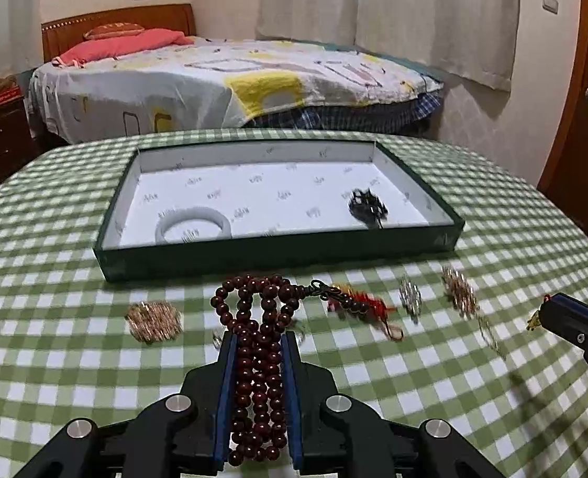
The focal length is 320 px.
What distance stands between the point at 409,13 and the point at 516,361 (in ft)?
5.939

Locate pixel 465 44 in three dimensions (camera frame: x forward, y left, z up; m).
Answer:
(1.284, -0.917, 1.023)

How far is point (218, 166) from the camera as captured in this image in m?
0.405

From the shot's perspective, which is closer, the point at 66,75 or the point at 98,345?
the point at 98,345

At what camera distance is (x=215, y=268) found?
0.809 feet

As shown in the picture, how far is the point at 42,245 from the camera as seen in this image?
255mm

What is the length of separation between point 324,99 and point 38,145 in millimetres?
2115

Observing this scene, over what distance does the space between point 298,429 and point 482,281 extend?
0.275 m

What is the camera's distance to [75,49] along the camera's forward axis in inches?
59.25

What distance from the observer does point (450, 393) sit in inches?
7.09

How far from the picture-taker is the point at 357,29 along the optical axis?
163.8 cm

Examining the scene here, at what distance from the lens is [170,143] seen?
519 mm

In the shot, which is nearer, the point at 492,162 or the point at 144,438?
the point at 144,438

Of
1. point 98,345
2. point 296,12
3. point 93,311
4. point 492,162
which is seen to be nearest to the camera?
point 98,345

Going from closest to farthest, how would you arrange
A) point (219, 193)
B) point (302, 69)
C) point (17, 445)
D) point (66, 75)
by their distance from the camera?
point (17, 445)
point (219, 193)
point (302, 69)
point (66, 75)

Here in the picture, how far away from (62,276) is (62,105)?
58.95 inches

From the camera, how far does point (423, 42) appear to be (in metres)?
1.385

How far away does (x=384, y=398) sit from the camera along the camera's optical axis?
0.581 ft

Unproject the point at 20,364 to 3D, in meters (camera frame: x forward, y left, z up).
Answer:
(0.152, 0.191, -0.086)

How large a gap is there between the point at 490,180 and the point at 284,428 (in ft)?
1.842

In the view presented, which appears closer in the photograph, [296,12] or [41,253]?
[41,253]

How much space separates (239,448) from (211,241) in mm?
156

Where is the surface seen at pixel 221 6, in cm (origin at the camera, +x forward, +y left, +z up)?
(215.7, 54.5, 198.2)
